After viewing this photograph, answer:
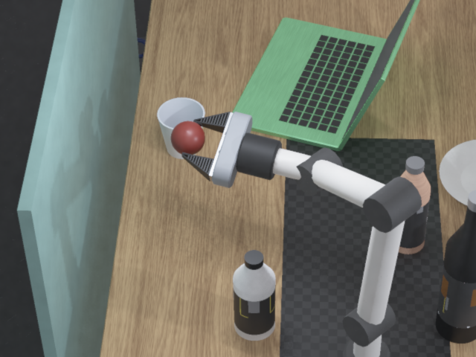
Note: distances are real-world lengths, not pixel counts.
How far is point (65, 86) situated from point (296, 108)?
1.802 ft

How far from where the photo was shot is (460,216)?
8.001 ft

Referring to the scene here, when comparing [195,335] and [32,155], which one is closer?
[32,155]

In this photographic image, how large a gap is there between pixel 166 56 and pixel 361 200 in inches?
34.45

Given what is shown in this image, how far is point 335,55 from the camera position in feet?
8.948

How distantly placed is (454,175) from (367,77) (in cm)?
29.9

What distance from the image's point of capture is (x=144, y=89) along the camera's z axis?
105.75 inches

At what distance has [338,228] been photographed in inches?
95.39

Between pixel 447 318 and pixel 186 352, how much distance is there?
420 mm

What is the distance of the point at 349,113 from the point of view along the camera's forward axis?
261.1 centimetres

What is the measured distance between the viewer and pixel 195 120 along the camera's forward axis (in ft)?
7.502

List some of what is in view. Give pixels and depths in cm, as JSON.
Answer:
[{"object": "ball", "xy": [187, 137], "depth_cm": 225.2}]

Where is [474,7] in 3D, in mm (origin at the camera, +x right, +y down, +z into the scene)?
(484, -349, 2846)

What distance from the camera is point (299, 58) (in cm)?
272.4

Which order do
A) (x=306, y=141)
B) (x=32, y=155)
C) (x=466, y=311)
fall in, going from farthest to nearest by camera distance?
1. (x=306, y=141)
2. (x=466, y=311)
3. (x=32, y=155)

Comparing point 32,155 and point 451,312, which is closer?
point 32,155

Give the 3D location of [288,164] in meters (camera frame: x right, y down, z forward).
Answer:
(0.080, -0.022, 2.231)

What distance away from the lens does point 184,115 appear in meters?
2.561
